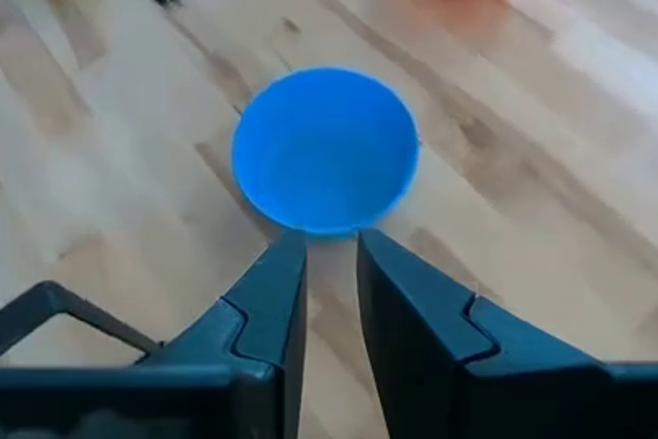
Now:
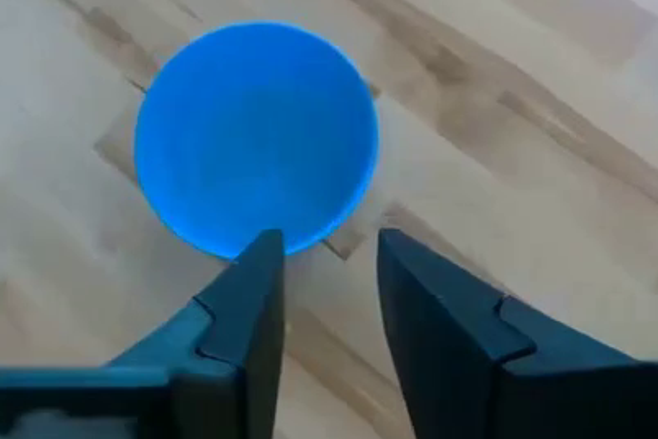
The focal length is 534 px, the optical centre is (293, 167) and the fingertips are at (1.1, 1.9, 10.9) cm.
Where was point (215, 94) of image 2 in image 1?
[296, 120]
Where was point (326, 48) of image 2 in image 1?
[388, 93]
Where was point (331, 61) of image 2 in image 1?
[390, 104]
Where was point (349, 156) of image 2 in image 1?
[388, 179]
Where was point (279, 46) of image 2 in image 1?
[351, 92]
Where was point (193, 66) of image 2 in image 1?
[287, 93]
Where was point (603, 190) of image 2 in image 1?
[596, 247]
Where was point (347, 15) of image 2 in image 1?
[408, 85]
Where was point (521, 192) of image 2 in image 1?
[529, 236]
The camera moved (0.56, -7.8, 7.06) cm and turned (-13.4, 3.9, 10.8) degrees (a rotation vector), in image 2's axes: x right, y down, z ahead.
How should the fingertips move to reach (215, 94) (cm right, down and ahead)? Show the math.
In image 1: (296, 120)
Lens distortion: small
Corrected for the turn = (296, 120) rotated by (13.4, -3.9, -10.8) degrees = (237, -7)
Parallax in y = -7 - 94 = -101 px
Pixels from centre = -7 - 167 = -174 px
Depth = (focal length * move down - pixels from centre * move ahead) / parallax = (534 * (-7.8) - (-174) * 7.06) / (-101) = (-4165.2 - (-1228.44)) / (-101) = -2936.76 / (-101) = 29.1 cm
Right of the camera = (x - centre x) * depth / focal length = (215 - 293) * 29.1 / 534 = -4.3 cm
Down from the camera = (y - centre y) * depth / focal length = (94 - 167) * 29.1 / 534 = -4.0 cm
From the fingertips = (right, down, depth) - fingertips = (-4.3, -4.0, 29.1) - (1.1, 1.9, 10.9) = (-5.4, -5.9, 18.2) cm
Between the fingers? no
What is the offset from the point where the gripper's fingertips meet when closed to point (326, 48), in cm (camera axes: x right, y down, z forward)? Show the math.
In image 1: (388, 93)
Lens distortion: small
Corrected for the turn = (388, 93) rotated by (13.4, -3.9, -10.8) degrees = (327, -54)
Parallax in y = -54 - 48 = -102 px
Pixels from centre = -54 - 167 = -221 px
Depth = (focal length * move down - pixels from centre * move ahead) / parallax = (534 * (-7.8) - (-221) * 7.06) / (-102) = (-4165.2 - (-1560.26)) / (-102) = -2604.94 / (-102) = 25.5 cm
Right of the camera = (x - centre x) * depth / focal length = (326 - 293) * 25.5 / 534 = 1.6 cm
Down from the camera = (y - centre y) * depth / focal length = (48 - 167) * 25.5 / 534 = -5.7 cm
From the fingertips = (right, down, depth) - fingertips = (1.6, -5.7, 25.5) - (1.1, 1.9, 10.9) = (0.5, -7.6, 14.6) cm
Between the fingers? no
